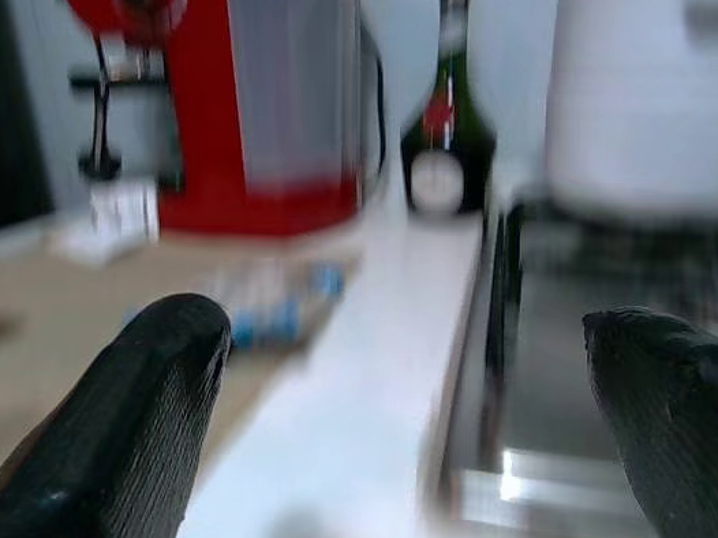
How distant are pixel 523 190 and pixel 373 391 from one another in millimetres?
370

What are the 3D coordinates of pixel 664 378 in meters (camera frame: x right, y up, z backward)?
(0.043, -0.016, -0.077)

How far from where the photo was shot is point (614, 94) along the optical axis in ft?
1.317

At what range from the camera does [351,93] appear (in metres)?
0.528

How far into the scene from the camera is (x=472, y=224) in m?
0.586

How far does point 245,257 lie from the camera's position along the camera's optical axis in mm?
492

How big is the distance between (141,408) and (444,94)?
1.734 feet

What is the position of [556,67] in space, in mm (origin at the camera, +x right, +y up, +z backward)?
(164, 167, -456)

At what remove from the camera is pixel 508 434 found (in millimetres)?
219

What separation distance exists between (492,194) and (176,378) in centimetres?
58.6

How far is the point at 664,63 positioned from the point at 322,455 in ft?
1.130

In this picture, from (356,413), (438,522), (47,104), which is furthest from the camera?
(47,104)

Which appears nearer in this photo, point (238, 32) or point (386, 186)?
point (238, 32)

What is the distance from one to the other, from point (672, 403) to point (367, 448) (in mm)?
172

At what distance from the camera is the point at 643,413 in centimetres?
8.3

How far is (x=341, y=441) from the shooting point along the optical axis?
0.238 m

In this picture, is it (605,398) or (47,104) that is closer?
(605,398)

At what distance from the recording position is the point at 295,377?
0.287 m

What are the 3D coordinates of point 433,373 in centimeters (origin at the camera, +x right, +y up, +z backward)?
(4.0, -5.6, -29.4)

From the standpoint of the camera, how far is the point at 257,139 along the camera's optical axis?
496mm

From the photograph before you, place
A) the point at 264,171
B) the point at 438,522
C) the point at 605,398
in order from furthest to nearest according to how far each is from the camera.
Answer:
the point at 264,171 → the point at 438,522 → the point at 605,398

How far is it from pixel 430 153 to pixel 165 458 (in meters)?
0.518

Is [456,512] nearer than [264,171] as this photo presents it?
Yes
